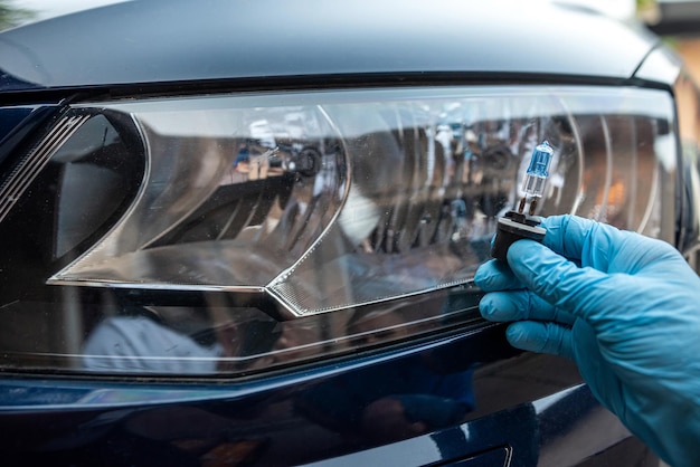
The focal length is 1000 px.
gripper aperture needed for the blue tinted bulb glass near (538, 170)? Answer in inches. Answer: 0.5 inches
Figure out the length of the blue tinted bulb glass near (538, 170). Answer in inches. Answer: 1.3 inches
